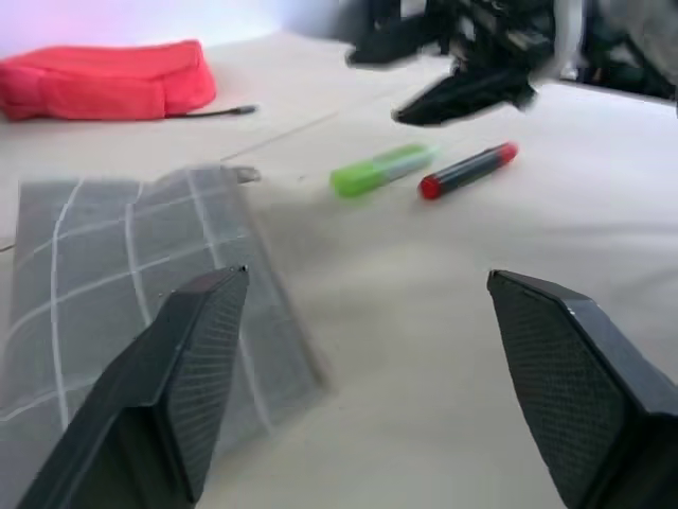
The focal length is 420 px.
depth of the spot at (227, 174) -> 23.4 centimetres.
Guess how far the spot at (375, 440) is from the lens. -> It's about 15.9 centimetres away.
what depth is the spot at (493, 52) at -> I'd estimate 23.2 centimetres.
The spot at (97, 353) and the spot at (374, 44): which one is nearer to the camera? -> the spot at (97, 353)
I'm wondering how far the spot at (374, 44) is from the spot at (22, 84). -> 38.2 centimetres or so.
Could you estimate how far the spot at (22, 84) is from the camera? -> Maybe 42.5 centimetres.
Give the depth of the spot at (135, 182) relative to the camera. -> Depth: 23.9 centimetres.
